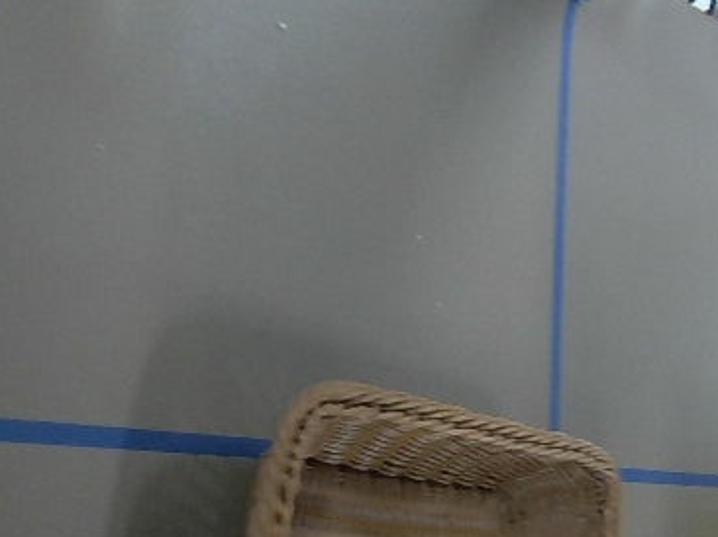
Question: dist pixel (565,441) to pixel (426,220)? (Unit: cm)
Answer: Estimated: 15.6 cm.

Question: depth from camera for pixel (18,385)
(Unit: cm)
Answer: Close to 39.7 cm.

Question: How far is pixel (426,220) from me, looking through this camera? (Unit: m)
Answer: It's 0.557 m away.

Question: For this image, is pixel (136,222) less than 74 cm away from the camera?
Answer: yes

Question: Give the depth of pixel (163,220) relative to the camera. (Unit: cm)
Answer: 44.9 cm or so.

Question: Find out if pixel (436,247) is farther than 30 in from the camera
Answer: no

